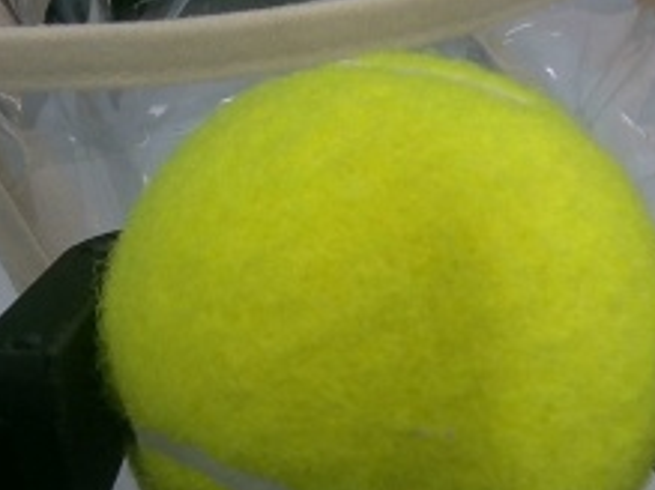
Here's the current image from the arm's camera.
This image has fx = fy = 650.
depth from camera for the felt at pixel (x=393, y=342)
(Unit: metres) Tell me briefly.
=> About 0.062 metres.
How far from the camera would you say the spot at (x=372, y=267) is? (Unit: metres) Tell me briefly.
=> The depth is 0.063 metres.
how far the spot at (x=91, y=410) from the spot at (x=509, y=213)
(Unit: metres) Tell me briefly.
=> 0.055 metres or so.
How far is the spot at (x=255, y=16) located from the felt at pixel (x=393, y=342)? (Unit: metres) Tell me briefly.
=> approx 0.057 metres
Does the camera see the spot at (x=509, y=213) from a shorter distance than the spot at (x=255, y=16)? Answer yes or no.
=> Yes
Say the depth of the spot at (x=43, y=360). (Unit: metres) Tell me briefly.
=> It's about 0.070 metres away.
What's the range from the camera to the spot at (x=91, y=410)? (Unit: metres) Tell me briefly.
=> The depth is 0.079 metres.
